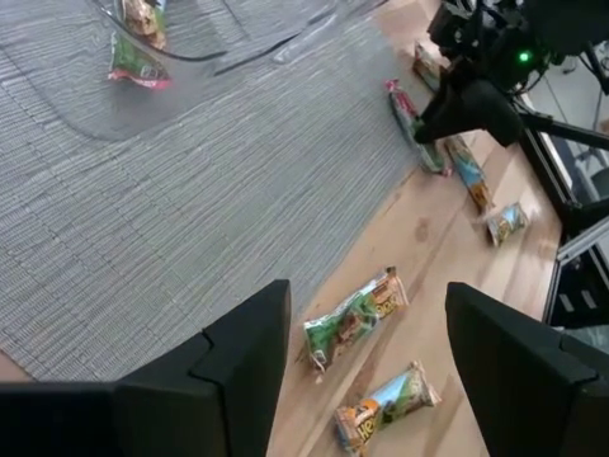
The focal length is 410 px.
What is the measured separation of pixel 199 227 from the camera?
27.9 centimetres

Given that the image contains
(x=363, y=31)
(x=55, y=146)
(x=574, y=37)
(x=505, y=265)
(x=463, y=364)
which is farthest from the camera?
(x=505, y=265)

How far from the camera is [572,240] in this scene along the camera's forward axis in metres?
0.687

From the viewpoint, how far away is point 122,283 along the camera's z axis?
0.240 m

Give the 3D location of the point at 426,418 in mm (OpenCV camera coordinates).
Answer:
(111, 172, 362)

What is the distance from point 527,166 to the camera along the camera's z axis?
0.701m

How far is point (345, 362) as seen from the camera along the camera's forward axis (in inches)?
12.73

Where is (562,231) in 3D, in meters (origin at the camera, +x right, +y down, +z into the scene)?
(0.485, 0.006, 0.731)

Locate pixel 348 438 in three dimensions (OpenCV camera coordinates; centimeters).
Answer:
(3.2, 15.0, 29.0)

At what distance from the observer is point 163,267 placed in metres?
0.257

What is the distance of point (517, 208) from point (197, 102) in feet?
1.601

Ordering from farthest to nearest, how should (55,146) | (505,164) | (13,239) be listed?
(505,164)
(55,146)
(13,239)

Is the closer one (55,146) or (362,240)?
(55,146)

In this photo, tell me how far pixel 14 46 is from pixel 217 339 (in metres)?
0.253

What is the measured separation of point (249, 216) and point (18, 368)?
0.522 ft

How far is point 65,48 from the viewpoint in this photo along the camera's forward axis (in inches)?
10.17

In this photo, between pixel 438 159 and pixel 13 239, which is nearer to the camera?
pixel 13 239

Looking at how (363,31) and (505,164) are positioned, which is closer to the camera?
(363,31)

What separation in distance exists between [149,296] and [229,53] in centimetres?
20.4

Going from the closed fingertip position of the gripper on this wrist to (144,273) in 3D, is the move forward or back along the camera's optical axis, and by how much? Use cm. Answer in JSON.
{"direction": "forward", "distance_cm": 14.0}

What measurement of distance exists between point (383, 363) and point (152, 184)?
233 millimetres

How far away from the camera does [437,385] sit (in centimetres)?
38.4

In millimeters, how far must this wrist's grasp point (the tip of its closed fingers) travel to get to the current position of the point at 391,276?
272

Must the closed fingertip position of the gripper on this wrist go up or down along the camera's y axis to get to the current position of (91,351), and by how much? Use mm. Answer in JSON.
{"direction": "down", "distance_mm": 44}

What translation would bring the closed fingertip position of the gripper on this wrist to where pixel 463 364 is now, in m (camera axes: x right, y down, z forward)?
(0.018, 0.011, -0.016)

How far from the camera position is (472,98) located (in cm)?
36.0
